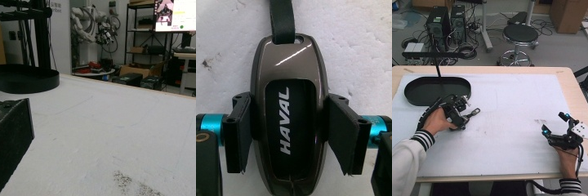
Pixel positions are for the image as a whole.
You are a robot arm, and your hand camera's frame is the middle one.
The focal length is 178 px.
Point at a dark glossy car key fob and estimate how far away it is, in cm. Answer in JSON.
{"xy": [287, 122], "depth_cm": 8.3}
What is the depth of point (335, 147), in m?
0.079
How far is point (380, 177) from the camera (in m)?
0.064
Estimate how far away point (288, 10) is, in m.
0.089
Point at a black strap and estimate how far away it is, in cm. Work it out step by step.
Pixel: (282, 20)
Edge pixels: (271, 22), (294, 20)
Span in the image = √((294 - 271)² + (22 - 20)²) = 23 px
Physical span ≈ 1.1 cm
Distance = focal length · physical span / span in the image = 178 · 1.1 / 23 = 8.5 cm
